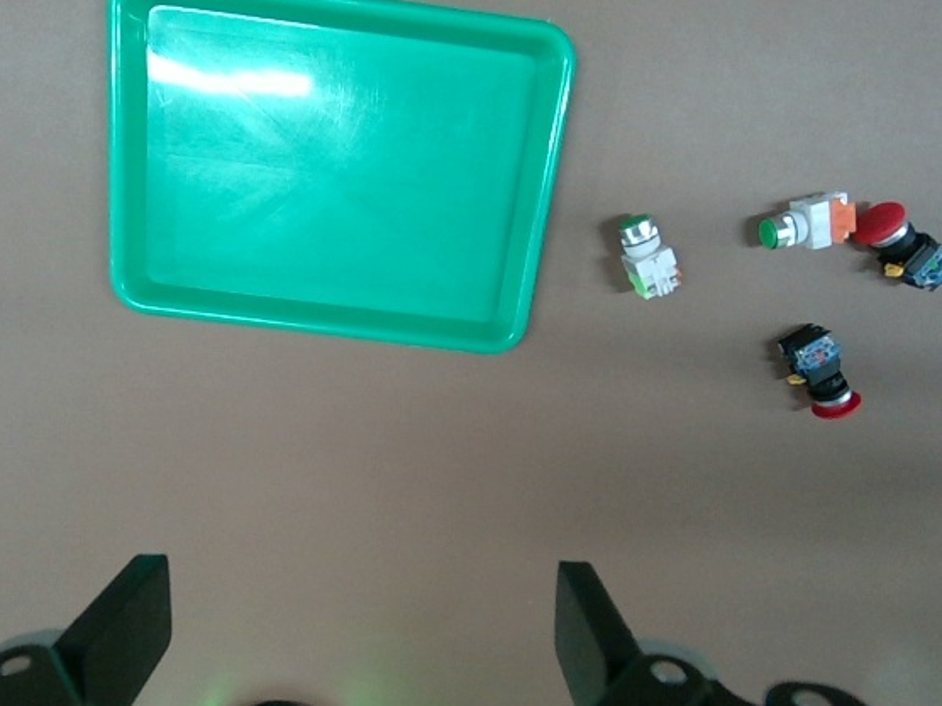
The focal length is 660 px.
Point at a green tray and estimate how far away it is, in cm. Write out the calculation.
Position in the image: (334, 161)
Edges: (111, 134), (552, 196)
Size in the image = sqrt((552 - 111)**2 + (196 - 134)**2) = 445 px
True size ~ 33.4 cm
Distance from the camera = focal length * true size / size in the image = 660 * 33.4 / 445 = 49.5 cm
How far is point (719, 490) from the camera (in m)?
0.620
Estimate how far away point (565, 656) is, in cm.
14.3
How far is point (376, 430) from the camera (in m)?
0.592
